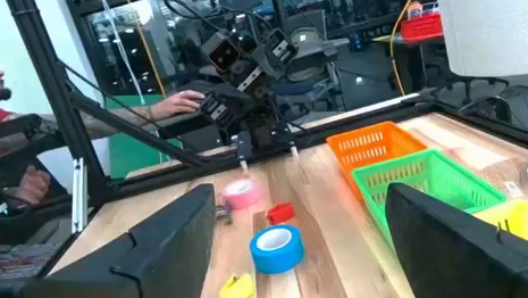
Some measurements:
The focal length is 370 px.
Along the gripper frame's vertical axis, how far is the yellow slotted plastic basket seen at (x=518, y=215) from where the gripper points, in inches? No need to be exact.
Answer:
5 down
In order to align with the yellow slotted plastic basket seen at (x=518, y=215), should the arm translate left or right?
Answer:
right
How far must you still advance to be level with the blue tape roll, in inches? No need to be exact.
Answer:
11
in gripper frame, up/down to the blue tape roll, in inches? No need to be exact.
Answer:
9 down
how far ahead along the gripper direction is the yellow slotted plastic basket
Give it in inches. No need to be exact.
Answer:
7
